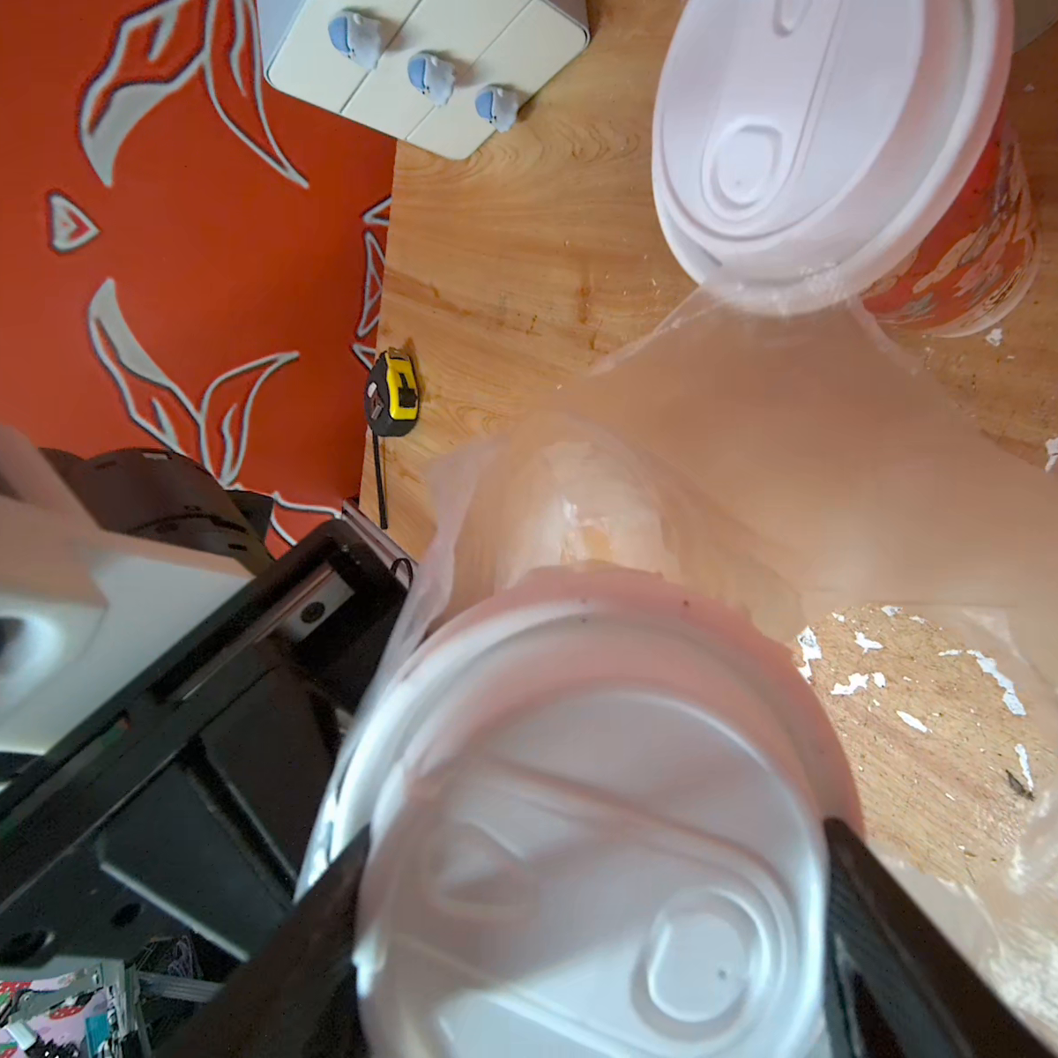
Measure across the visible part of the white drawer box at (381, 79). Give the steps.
Actual size ≈ 19.8 cm
Opposite edges: (267, 79), (549, 79)
Size in the image = 549 - 267 = 282 px
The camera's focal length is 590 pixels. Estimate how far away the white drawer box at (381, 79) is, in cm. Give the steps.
Depth = focal length * actual size / size in the image = 590 * 19.8 / 282 = 41.4 cm
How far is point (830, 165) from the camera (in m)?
0.133
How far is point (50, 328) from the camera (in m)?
0.521
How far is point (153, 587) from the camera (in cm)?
11.9
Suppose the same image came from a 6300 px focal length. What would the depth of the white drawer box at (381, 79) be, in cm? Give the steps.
Depth = focal length * actual size / size in the image = 6300 * 19.8 / 282 = 442.3 cm
